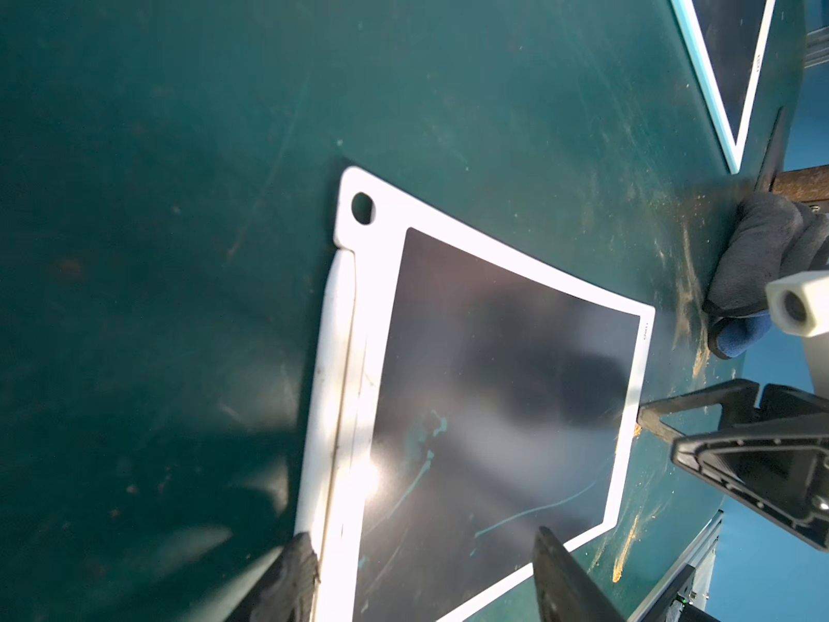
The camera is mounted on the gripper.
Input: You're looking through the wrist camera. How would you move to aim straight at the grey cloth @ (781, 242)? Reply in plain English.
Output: 13 inches right and 1 inch up to line up with the grey cloth.
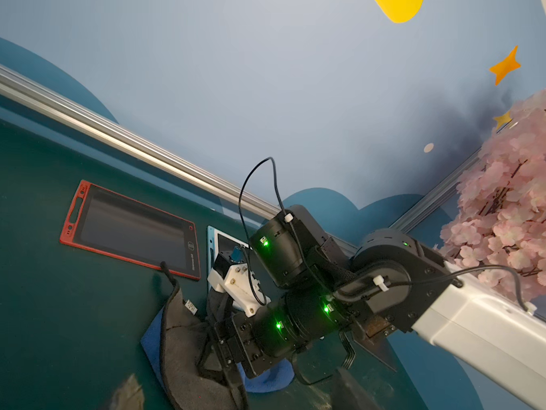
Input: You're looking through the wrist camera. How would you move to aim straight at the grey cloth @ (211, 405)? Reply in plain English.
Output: 1 inch left and 10 inches down to line up with the grey cloth @ (211, 405).
